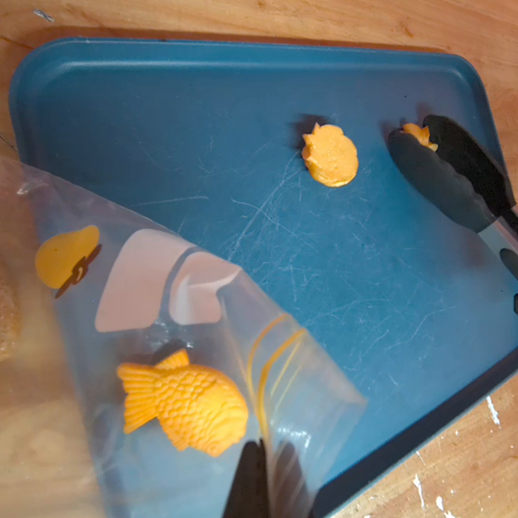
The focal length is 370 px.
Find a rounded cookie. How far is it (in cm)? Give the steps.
Position in the image: (330, 156)
Endpoints: (309, 133), (351, 181)
Apparent size = √((351 − 309)² + (181 − 133)²) = 64 px
Real size ≈ 4.0 cm
Depth = focal length × real size / apparent size = 370 × 4.0 / 64 = 23.1 cm
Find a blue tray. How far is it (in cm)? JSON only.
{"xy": [196, 104], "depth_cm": 21.9}
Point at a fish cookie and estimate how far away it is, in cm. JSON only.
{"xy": [183, 409], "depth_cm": 16.5}
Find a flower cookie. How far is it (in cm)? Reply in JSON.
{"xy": [421, 136], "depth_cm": 28.3}
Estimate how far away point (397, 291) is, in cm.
27.5
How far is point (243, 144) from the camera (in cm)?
23.0
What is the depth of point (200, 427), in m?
0.166
